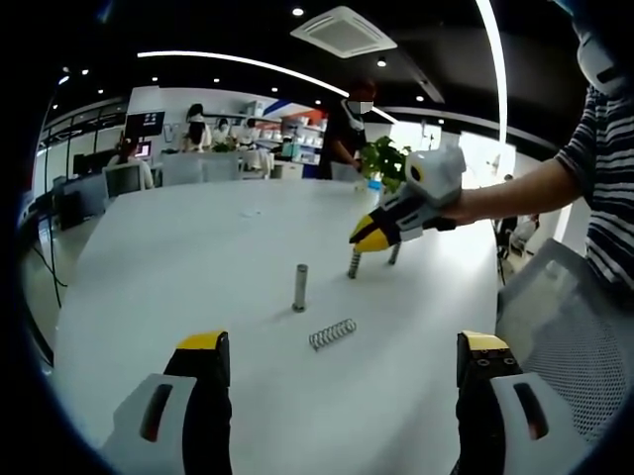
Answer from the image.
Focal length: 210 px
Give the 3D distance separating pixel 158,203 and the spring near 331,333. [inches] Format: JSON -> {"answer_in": 27.2}
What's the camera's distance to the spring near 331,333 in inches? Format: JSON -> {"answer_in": 8.3}
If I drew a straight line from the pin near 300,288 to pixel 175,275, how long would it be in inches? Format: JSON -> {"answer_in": 7.5}
